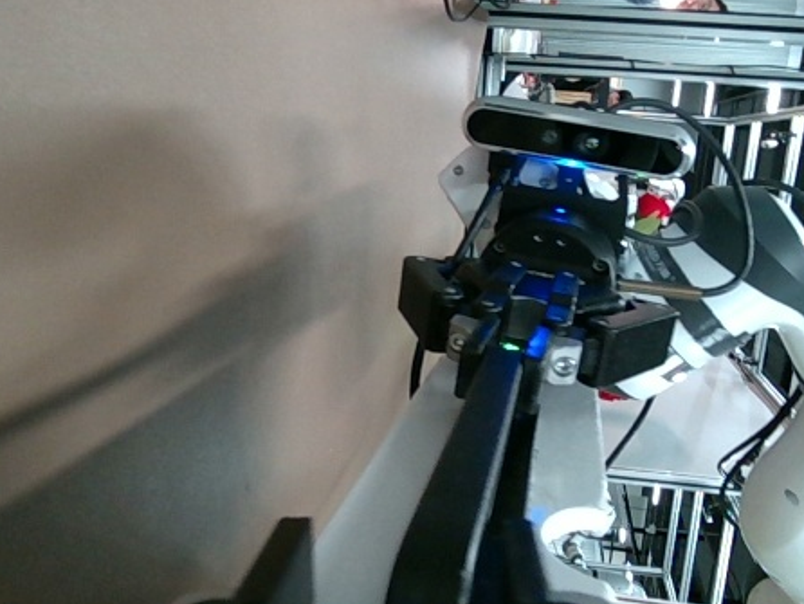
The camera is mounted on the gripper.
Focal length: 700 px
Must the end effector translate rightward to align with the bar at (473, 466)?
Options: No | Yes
Yes
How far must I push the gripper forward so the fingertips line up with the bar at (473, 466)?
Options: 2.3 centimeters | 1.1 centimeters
1.1 centimeters
